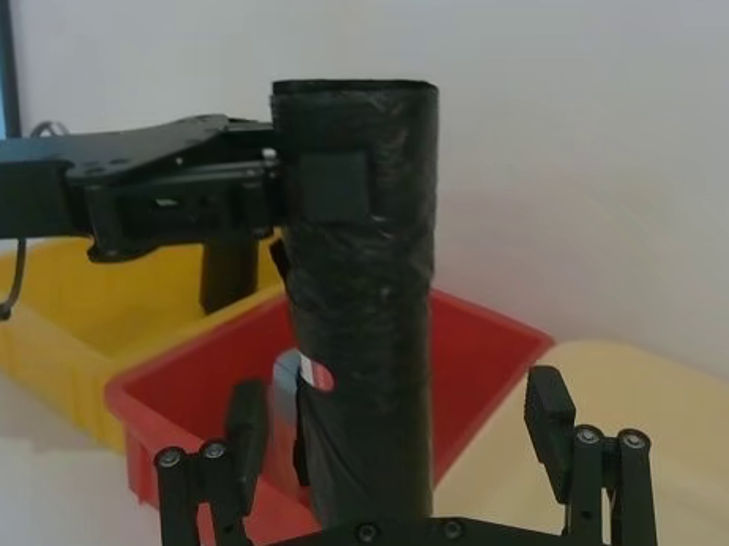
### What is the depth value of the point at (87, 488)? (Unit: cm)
35.5 centimetres

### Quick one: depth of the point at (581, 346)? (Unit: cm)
41.1 centimetres

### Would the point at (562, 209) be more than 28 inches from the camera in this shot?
no

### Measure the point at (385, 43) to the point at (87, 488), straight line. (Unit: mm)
386 millimetres

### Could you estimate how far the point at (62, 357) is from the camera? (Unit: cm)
35.9 centimetres

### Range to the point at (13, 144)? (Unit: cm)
20.9 centimetres

